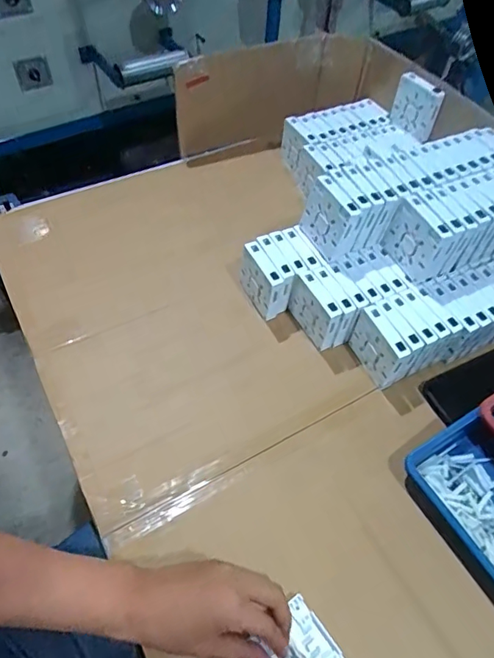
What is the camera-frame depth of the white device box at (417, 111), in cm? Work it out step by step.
Edge pixels: (425, 80), (406, 132)
Physical span across the view ≈ 9.7 cm
Span in pixels = √((425 - 406)² + (132 - 80)²) = 55 px
Focal length ≈ 480 px
Distance from the camera = focal length × physical span / span in pixels = 480 × 9.7 / 55 = 84.7 cm
